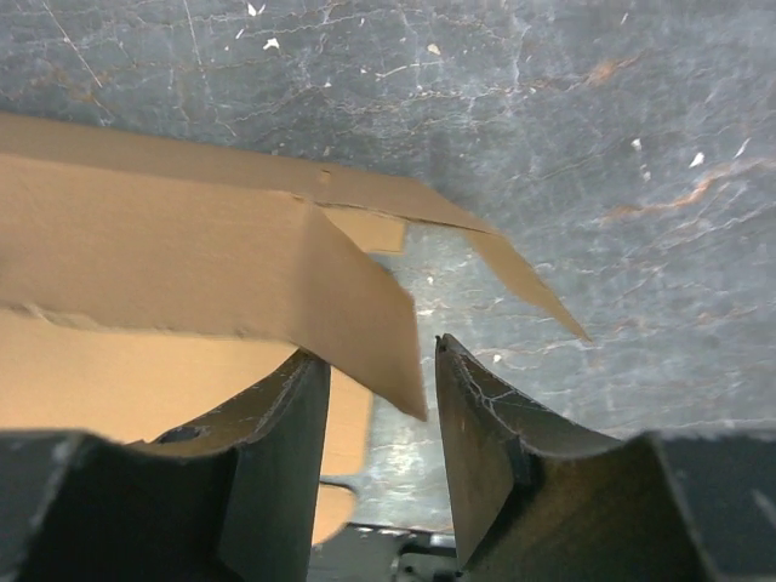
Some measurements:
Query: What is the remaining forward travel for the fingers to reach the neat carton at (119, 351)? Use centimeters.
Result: about 10.5 cm
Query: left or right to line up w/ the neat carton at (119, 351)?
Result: left
